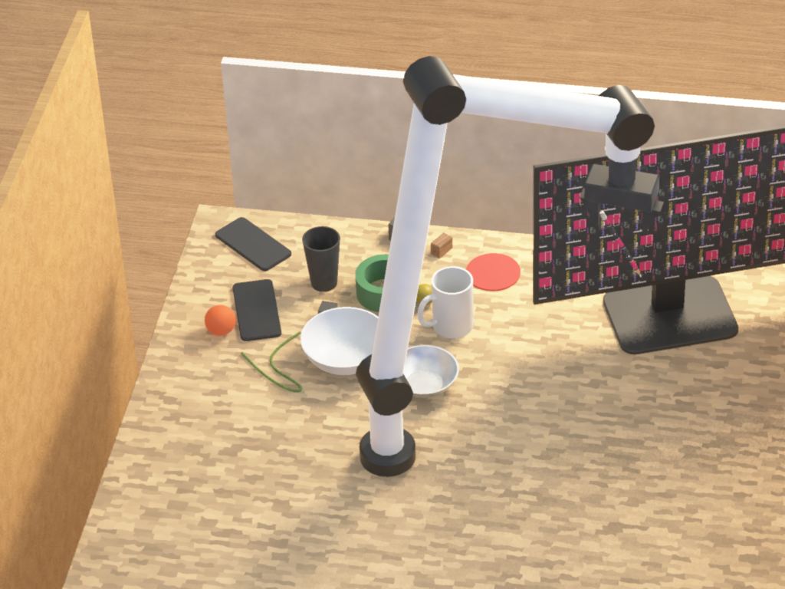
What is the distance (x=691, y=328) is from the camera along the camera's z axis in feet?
15.439

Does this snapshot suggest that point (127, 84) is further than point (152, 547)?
Yes

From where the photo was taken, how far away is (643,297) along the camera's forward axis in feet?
15.656

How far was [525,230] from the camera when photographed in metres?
5.303

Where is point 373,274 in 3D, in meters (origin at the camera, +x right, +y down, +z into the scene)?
(-0.035, -0.036, 4.831)

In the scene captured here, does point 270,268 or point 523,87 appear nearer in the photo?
point 523,87

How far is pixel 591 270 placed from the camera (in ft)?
15.170

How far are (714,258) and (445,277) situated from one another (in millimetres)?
484

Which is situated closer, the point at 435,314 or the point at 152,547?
the point at 152,547

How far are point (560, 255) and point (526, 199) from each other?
674mm

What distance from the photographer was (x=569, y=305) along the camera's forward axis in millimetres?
4777

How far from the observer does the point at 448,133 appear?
5167 mm

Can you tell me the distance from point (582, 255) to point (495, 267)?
0.297 m

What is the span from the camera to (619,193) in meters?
4.269

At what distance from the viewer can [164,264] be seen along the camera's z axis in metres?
6.077

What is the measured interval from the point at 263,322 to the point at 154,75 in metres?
1.989

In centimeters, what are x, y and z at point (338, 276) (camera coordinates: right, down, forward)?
(-10.1, -3.4, 485.7)
